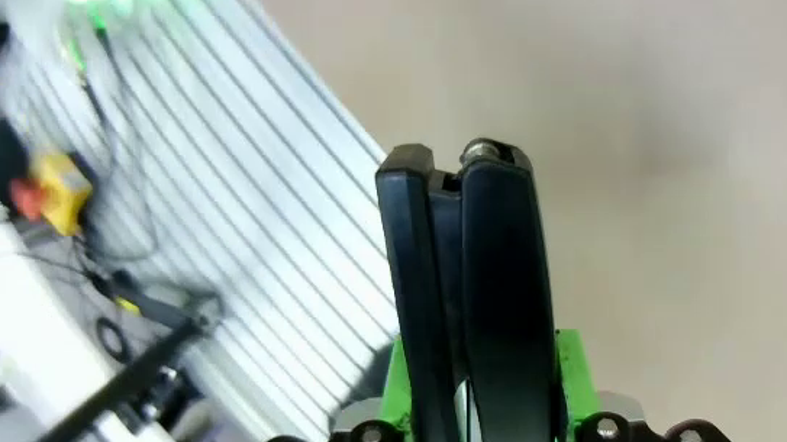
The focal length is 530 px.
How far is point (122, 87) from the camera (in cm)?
50.2
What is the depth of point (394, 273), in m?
0.113
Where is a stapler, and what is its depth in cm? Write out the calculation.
Pixel: (487, 297)
Edges: (403, 350), (553, 327)
Apparent size = sqrt((553 - 403)^2 + (350 - 327)^2) = 152 px
Real size ≈ 3.4 cm
Distance from the camera = focal length * real size / apparent size = 530 * 3.4 / 152 = 11.9 cm
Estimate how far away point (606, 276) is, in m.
0.295
